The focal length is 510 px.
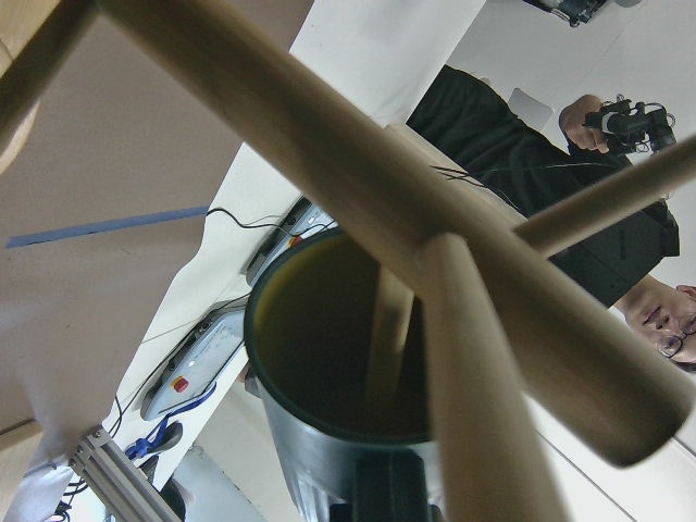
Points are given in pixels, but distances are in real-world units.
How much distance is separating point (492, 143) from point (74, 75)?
1170 millimetres

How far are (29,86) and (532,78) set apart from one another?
2.260m

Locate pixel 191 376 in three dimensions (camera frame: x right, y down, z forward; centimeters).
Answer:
(-33.0, 23.8, 106.6)

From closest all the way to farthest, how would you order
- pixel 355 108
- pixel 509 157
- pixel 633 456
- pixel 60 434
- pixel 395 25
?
1. pixel 633 456
2. pixel 355 108
3. pixel 60 434
4. pixel 395 25
5. pixel 509 157

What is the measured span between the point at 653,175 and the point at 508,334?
0.167 feet

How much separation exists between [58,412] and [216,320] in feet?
1.441

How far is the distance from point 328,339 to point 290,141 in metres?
0.090

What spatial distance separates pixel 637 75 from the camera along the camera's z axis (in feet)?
6.389

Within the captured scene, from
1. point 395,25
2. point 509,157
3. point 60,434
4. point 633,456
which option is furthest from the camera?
point 509,157

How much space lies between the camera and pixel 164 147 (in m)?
0.389

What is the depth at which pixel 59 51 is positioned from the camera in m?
0.134

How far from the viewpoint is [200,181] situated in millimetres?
457

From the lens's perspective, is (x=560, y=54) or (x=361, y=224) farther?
(x=560, y=54)

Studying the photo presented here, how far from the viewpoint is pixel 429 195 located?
11.0 cm

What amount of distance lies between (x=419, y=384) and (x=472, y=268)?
0.395 ft

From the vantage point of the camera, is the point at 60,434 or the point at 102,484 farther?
the point at 102,484

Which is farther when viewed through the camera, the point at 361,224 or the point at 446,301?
the point at 361,224

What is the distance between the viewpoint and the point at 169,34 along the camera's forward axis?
0.127m

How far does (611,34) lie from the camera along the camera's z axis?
6.400 ft

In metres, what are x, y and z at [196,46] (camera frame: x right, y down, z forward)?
(-0.037, -0.054, 0.124)

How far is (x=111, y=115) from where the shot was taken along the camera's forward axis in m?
0.328

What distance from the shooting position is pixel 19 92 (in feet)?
0.426

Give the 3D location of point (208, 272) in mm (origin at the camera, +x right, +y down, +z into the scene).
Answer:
(-237, 14, 856)
